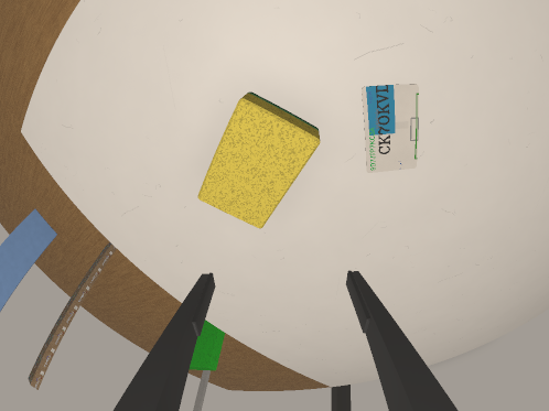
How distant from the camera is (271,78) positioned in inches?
7.64

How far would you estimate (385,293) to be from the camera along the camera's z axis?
1.155 feet

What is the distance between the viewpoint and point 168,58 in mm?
189

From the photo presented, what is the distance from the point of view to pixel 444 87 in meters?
0.172

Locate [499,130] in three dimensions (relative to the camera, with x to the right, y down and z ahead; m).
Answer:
(0.239, -0.078, 0.181)

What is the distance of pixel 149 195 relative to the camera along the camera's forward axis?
0.943 ft

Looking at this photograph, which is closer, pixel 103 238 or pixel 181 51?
pixel 181 51

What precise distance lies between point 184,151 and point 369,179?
19.3 centimetres

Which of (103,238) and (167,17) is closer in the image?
(167,17)

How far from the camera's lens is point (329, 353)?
516mm

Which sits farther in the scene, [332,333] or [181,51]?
[332,333]

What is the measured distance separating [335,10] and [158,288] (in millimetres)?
2432

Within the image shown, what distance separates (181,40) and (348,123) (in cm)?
17.0

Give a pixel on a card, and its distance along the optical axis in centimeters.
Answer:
[390, 127], 20.4 centimeters

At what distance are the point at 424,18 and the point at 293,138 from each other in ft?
0.522

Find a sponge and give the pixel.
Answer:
(257, 160)

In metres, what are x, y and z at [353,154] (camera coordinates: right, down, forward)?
(0.075, -0.048, 0.227)

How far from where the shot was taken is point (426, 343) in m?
0.475

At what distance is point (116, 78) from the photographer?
20.1 cm
